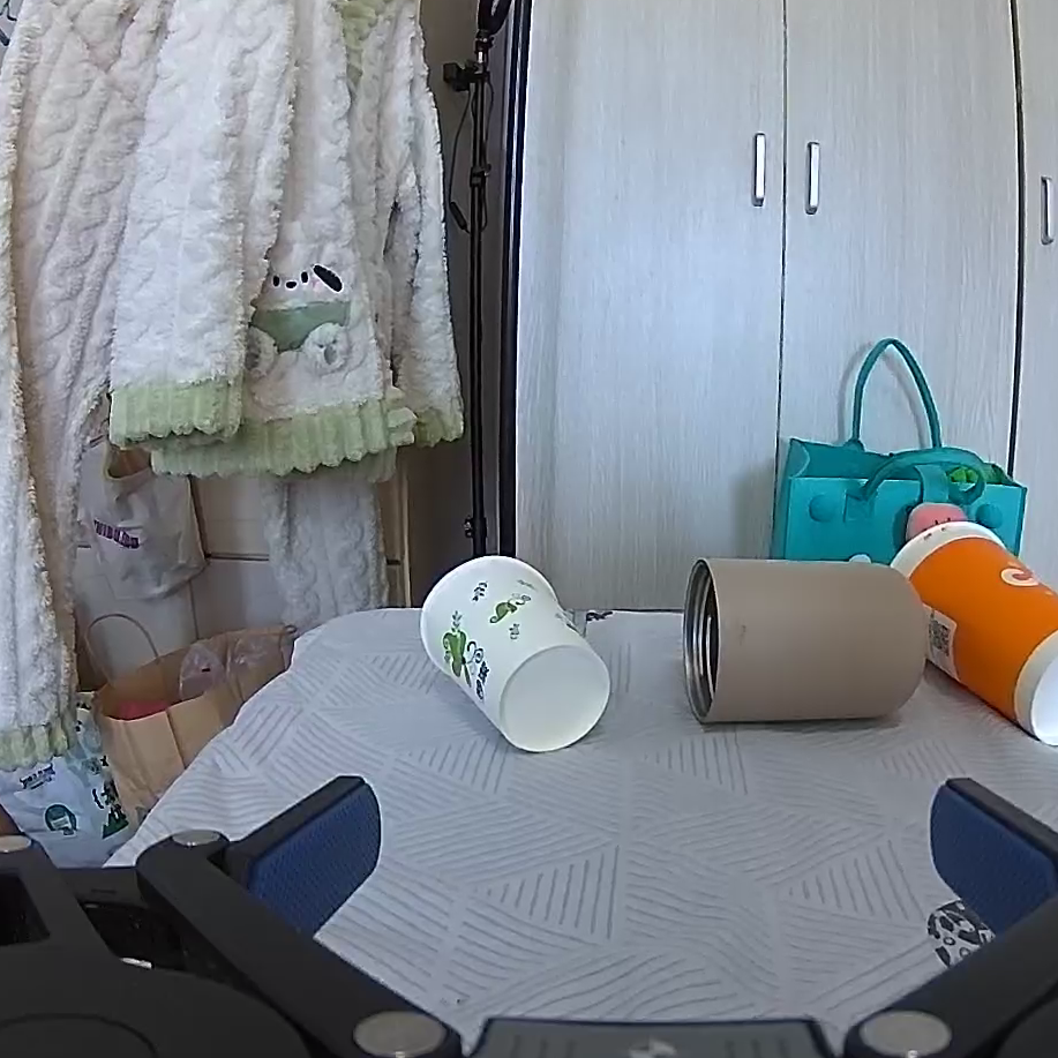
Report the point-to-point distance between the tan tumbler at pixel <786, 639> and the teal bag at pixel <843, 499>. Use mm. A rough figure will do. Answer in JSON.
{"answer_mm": 604}
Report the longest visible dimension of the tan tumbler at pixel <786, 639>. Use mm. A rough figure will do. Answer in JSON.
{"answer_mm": 116}
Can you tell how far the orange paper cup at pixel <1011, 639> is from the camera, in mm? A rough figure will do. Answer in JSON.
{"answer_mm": 390}
